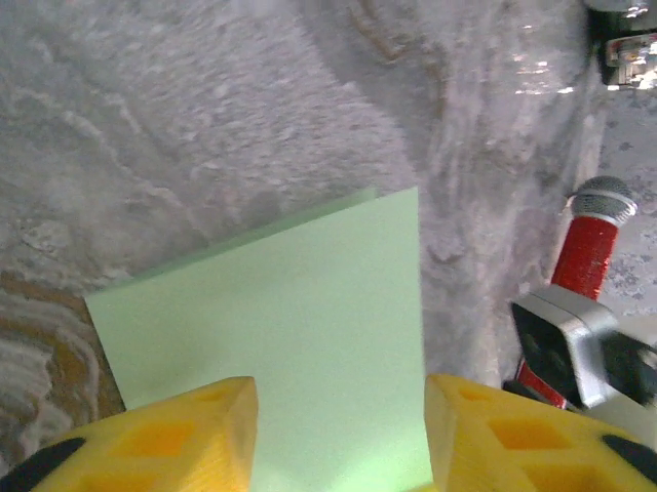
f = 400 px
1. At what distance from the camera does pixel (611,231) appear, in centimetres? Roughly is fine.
Roughly 35 cm.
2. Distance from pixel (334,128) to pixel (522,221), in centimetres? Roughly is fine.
Just about 21 cm.
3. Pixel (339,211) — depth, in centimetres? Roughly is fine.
Roughly 13 cm.
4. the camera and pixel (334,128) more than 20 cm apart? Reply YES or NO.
NO
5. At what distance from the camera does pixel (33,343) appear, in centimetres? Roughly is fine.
It's about 8 cm away.
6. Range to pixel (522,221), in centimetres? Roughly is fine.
Estimated at 29 cm.
